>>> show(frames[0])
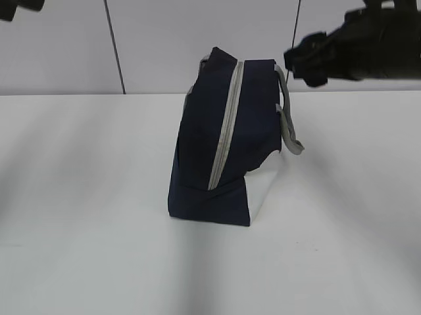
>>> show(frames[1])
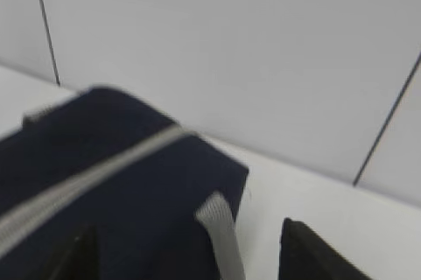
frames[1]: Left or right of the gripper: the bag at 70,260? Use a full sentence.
Compared with the jaws, the bag at 70,260 is off to the left.
